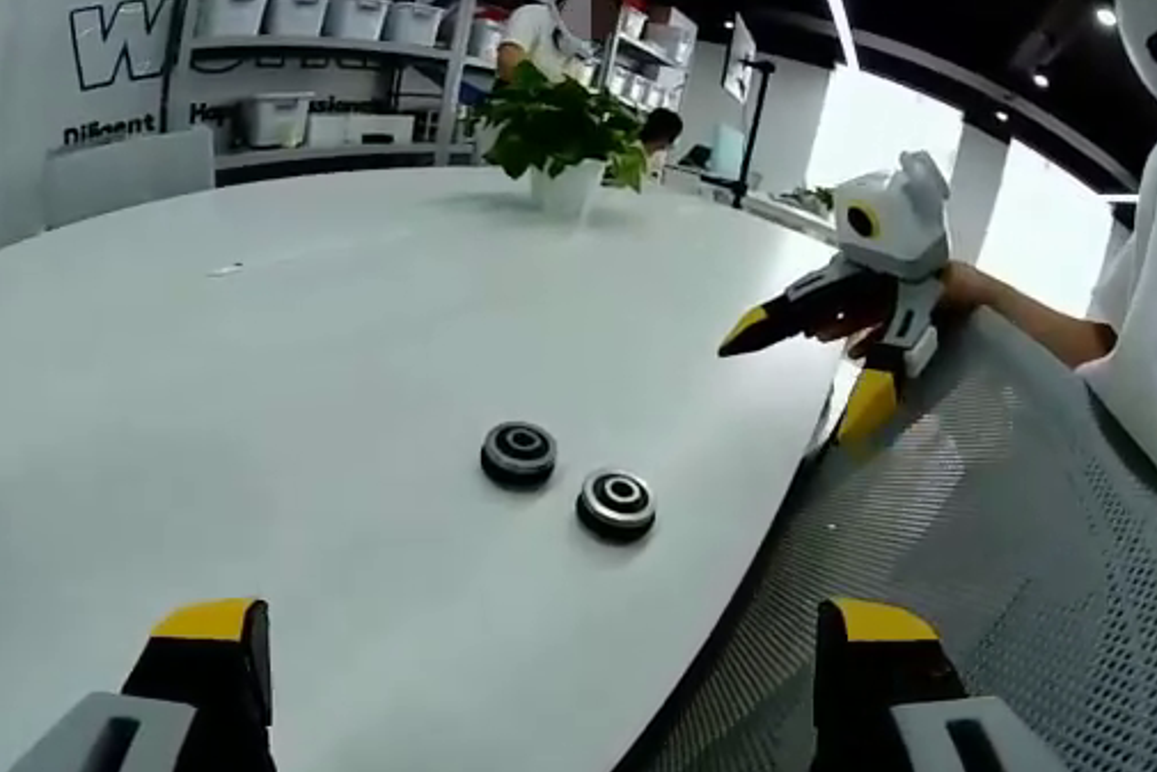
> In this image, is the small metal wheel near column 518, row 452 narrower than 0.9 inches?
No.
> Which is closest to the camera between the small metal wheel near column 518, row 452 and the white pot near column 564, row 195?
The small metal wheel.
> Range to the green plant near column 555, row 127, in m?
0.813 metres.
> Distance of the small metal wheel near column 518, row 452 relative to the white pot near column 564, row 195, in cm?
75.3 centimetres.
